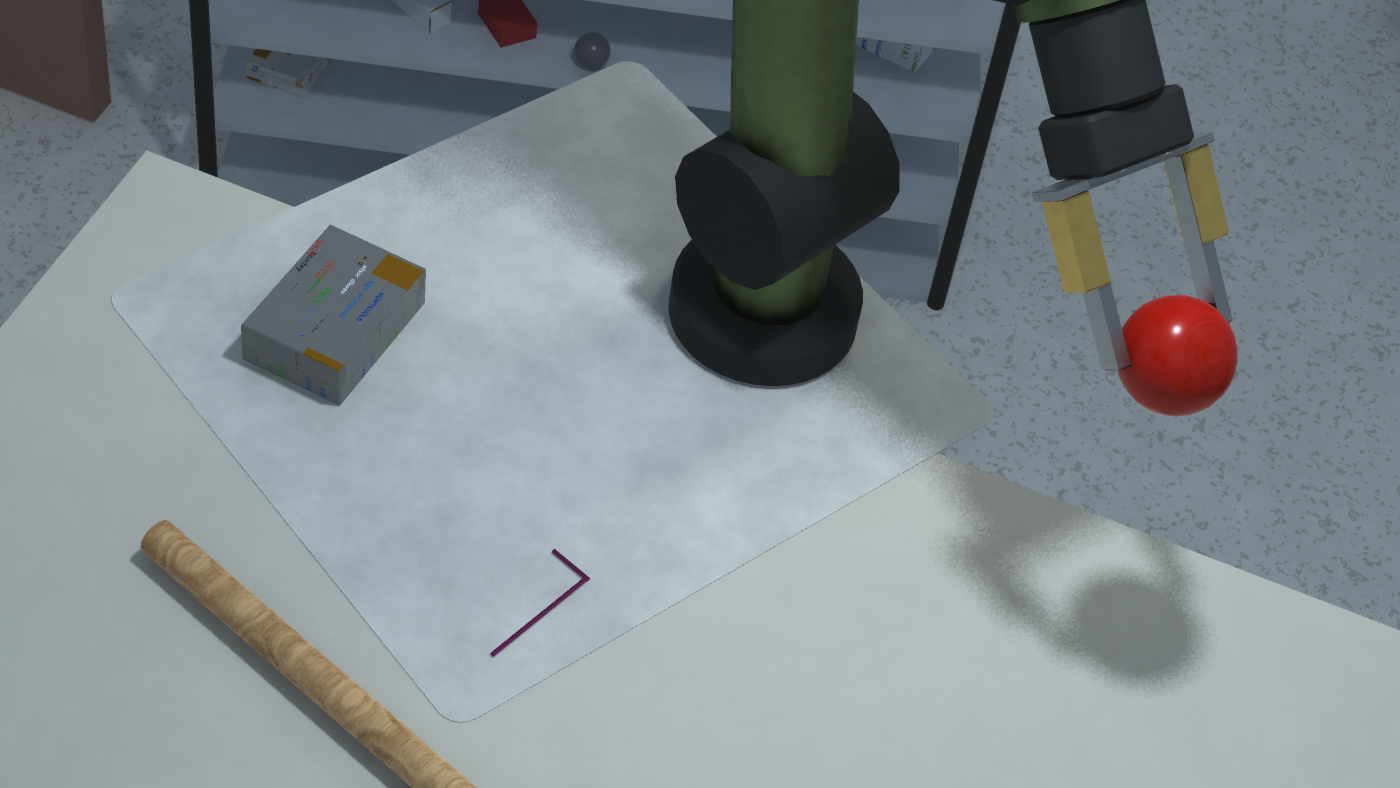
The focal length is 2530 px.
dist the box at column 333, row 314 to the hex key at column 550, row 606: 0.26m
camera-to-hex key at column 550, row 606 distance: 1.59m
camera depth of the box at column 333, row 314: 1.69m
the spot at column 844, row 305 z distance from camera: 1.74m
